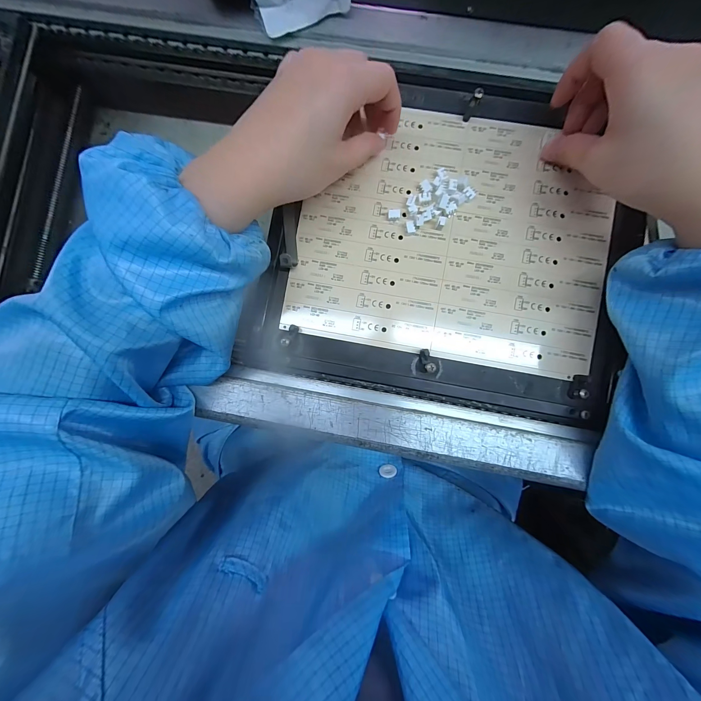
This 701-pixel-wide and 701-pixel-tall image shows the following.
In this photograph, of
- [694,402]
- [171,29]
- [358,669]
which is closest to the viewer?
[358,669]

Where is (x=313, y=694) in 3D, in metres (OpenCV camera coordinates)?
(-0.018, 0.165, 0.141)

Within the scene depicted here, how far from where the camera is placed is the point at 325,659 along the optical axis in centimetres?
15.3

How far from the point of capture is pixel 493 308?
9.78 inches

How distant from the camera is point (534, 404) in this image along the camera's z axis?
0.236 meters

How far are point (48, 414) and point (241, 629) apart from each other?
0.168 metres

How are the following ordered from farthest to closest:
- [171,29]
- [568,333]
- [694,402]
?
[171,29], [568,333], [694,402]

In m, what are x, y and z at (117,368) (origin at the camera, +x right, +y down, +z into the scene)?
(-0.138, 0.011, 0.176)

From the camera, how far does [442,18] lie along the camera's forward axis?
252 mm

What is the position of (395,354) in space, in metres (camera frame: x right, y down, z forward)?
(0.038, 0.004, 0.253)

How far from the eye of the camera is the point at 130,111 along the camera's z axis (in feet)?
1.225

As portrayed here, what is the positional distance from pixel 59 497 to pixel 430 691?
0.231 meters

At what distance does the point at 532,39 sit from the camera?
0.815 ft

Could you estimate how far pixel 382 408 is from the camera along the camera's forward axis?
239 millimetres

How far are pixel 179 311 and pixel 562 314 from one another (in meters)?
0.289

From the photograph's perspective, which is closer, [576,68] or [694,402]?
[694,402]

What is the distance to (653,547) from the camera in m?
0.196

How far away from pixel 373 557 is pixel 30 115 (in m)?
0.597

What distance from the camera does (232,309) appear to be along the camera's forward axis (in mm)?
222

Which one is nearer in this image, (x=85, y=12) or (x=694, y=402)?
(x=694, y=402)

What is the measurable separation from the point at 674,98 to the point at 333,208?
218 mm

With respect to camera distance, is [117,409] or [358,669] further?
[117,409]

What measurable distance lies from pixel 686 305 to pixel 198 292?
0.300 m
